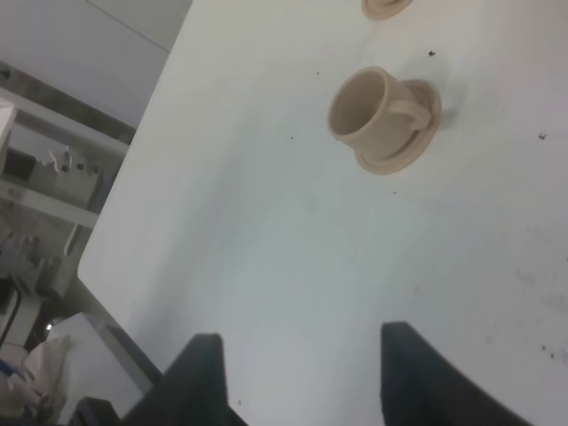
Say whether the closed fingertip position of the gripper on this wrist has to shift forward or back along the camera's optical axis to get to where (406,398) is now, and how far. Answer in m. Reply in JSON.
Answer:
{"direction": "back", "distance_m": 0.023}

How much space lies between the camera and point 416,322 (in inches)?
12.05

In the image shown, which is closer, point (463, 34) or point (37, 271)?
point (463, 34)

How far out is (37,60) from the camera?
1902 mm

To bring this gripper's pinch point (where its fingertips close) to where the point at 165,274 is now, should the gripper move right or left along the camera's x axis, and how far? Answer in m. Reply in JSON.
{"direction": "left", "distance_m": 0.127}

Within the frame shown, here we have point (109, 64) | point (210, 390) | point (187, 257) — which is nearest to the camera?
point (210, 390)

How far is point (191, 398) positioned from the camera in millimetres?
88

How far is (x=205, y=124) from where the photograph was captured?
0.612 meters

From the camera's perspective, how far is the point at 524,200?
28.3 centimetres

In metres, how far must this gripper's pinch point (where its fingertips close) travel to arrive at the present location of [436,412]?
0.043

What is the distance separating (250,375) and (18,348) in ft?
9.023

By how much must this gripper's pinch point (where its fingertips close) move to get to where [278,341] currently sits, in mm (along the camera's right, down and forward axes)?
(-8, 62, 269)

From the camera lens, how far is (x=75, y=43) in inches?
72.88

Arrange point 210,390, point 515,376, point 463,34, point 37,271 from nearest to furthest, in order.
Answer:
point 210,390
point 515,376
point 463,34
point 37,271

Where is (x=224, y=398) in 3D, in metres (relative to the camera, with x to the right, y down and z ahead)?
(-0.012, 0.036, 0.106)

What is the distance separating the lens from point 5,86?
2.273 meters

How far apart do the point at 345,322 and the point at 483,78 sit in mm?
174

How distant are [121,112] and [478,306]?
205.8 centimetres

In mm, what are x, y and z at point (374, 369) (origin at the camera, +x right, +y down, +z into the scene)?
(52, 91, 316)

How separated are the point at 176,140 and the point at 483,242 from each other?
0.452 meters

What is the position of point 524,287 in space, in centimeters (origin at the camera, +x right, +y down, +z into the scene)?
(11.7, 3.6, 26.7)

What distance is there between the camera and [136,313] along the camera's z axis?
580 millimetres

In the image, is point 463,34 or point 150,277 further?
point 150,277

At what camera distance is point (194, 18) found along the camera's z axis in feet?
2.465

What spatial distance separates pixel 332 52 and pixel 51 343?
1224 mm

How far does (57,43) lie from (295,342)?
1789 millimetres

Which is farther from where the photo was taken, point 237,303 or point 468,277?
point 237,303
